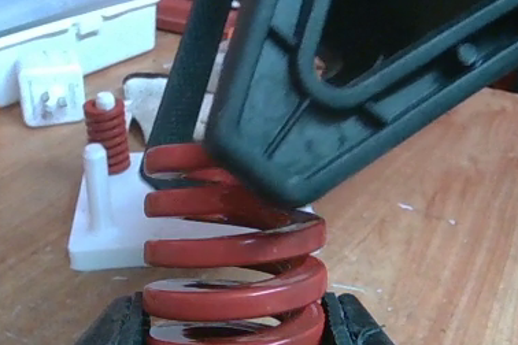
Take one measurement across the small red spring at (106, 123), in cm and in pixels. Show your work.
Physical size ≈ 6.0 cm
Endpoints: (104, 92), (111, 172)
Apparent size = √((111 - 104)² + (172 - 92)²) = 80 px
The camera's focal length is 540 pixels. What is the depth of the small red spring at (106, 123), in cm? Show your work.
Depth = focal length × physical size / apparent size = 540 × 6.0 / 80 = 40.5 cm
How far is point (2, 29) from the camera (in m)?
0.503
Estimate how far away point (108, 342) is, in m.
0.072
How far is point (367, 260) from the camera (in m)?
0.343
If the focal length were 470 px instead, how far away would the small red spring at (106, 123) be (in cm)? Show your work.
Depth = focal length × physical size / apparent size = 470 × 6.0 / 80 = 35.2 cm
